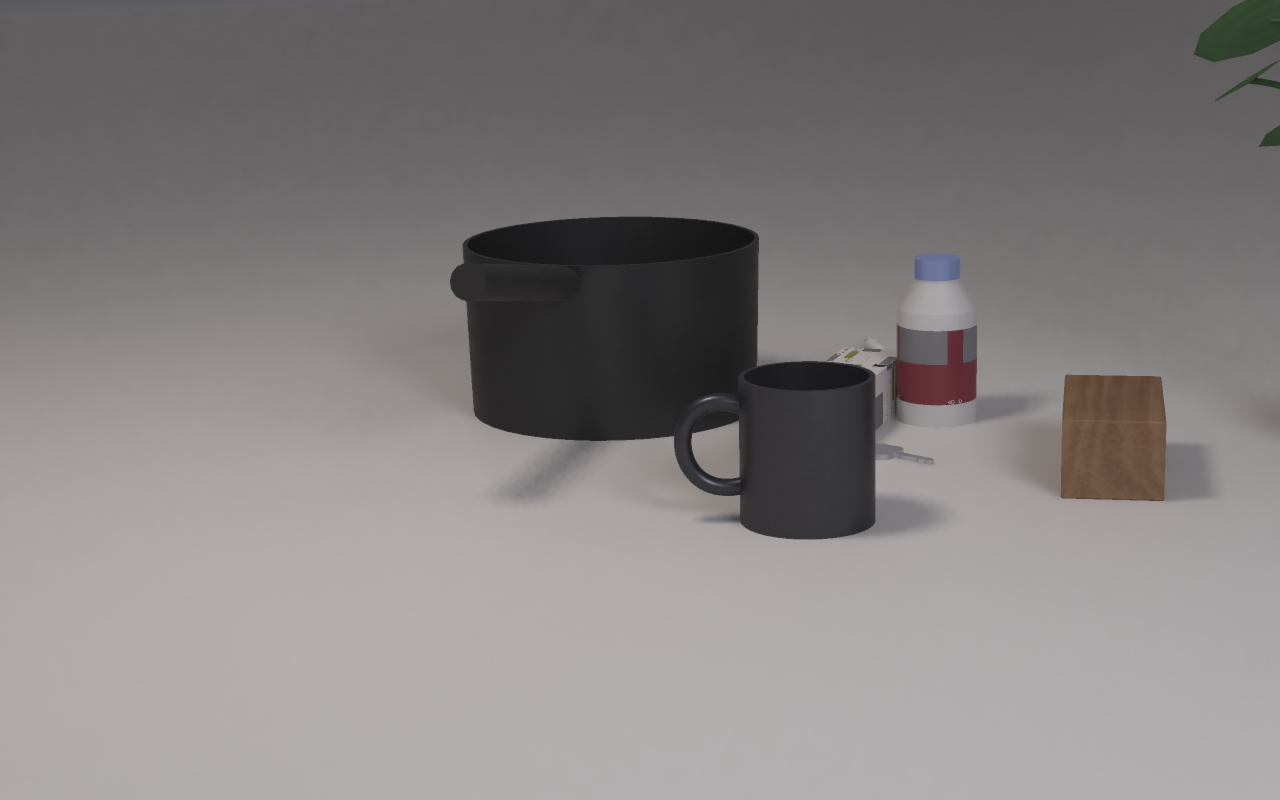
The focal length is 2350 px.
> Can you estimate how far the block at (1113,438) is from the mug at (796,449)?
Roughly 0.6 feet
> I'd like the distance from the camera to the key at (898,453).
Roughly 4.8 feet
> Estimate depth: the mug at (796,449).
Roughly 4.2 feet
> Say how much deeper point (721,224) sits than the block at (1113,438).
Roughly 1.0 feet
